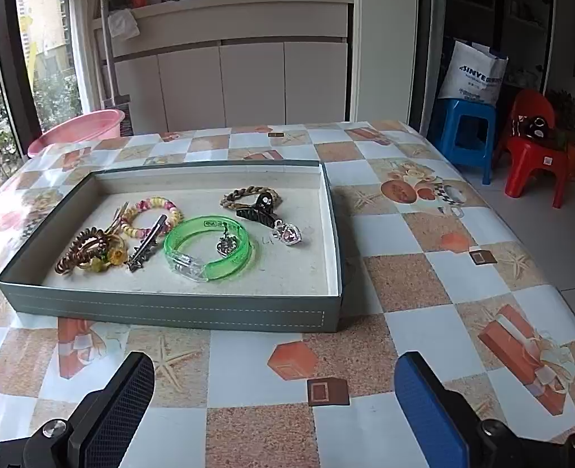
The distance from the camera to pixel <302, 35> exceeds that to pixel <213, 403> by 1.175 meters.
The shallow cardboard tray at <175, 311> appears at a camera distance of 0.224 meters.
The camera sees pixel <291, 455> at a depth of 0.163 meters.
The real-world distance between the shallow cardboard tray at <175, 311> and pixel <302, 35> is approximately 1.482 meters.
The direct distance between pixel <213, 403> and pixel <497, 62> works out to 1.730 meters.
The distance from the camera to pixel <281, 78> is 1.485 meters.
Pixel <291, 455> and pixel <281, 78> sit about 1.567 meters from each other.
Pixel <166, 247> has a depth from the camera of 0.284 meters.
